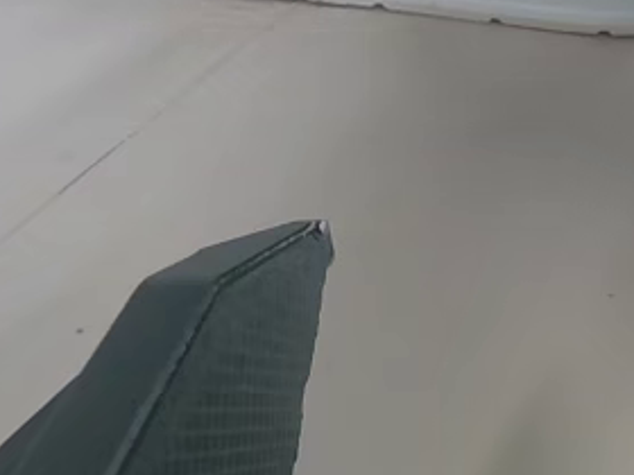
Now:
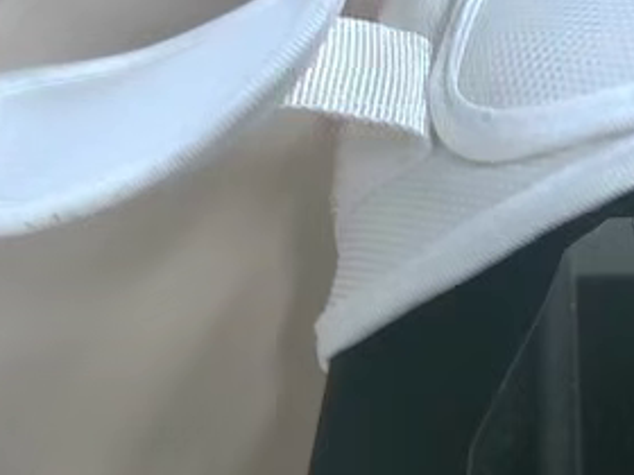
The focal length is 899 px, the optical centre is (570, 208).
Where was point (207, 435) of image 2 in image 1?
out of view
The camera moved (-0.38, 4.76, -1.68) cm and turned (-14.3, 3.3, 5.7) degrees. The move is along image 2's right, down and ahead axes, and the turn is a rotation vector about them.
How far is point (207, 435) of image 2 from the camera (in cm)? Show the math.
In image 1: out of view, so can't triangulate
Estimated depth ≈ 16.0 cm
